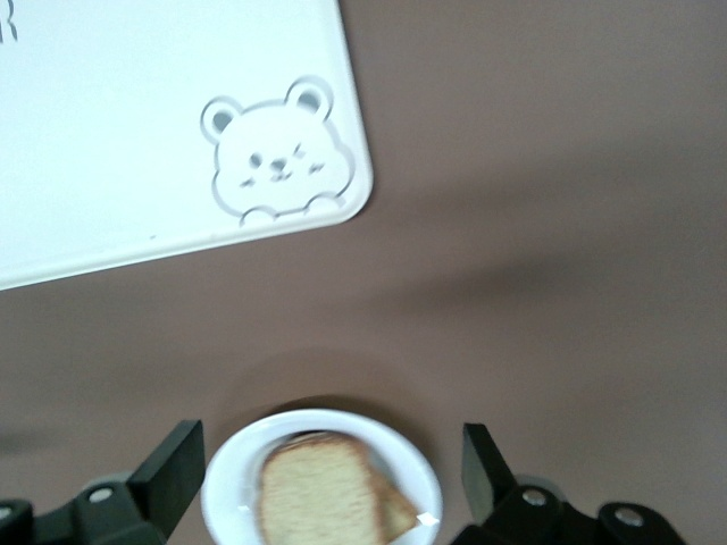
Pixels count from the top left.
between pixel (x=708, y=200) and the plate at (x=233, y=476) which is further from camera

The more distant is the plate at (x=233, y=476).

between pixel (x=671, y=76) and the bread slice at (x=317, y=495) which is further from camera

The more distant is the bread slice at (x=317, y=495).

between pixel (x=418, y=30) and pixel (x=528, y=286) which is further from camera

The more distant is pixel (x=528, y=286).

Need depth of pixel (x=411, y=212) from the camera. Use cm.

Close to 36.6cm.

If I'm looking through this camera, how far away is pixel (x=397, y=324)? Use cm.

About 39.5cm from the camera.

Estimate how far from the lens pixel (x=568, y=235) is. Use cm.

Somewhere near 36.7cm.

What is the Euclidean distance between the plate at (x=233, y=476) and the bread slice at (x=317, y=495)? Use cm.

Looks like 8.6cm.

